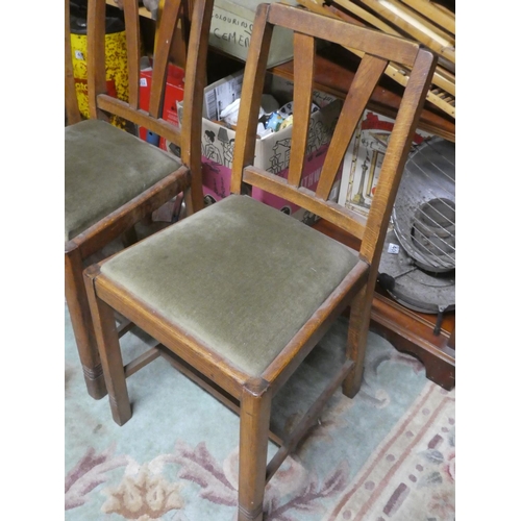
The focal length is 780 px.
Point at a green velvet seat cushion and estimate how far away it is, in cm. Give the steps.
Pixel: (234, 276)
Opposite edges: (101, 270), (341, 280)
Apparent span = sqrt((341 - 101)^2 + (280 - 270)^2) = 240 px
Real span: about 42.6 cm
Distance = focal length * real span / apparent span = 780 * 42.6 / 240 = 138.4 cm
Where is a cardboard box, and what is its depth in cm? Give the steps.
Pixel: (265, 145)
Opposite edges: (202, 133), (341, 168)
Apparent span = sqrt((341 - 202)^2 + (168 - 133)^2) = 143 px
Real span: about 34.3 cm
Distance = focal length * real span / apparent span = 780 * 34.3 / 143 = 187.1 cm
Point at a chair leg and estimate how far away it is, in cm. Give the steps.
Pixel: (109, 352)
Opposite edges: (91, 269), (124, 423)
Apparent span = sqrt((124 - 91)^2 + (423 - 269)^2) = 157 px
Real span: about 30.9 cm
Distance = focal length * real span / apparent span = 780 * 30.9 / 157 = 153.5 cm
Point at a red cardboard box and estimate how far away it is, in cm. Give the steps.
Pixel: (169, 99)
Opposite edges: (154, 143), (169, 64)
Apparent span = sqrt((169 - 154)^2 + (143 - 64)^2) = 80 px
Real span: about 20.7 cm
Distance = focal length * real span / apparent span = 780 * 20.7 / 80 = 201.8 cm
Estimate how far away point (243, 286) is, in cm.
136.0
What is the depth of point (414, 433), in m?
1.647
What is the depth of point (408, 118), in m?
1.301
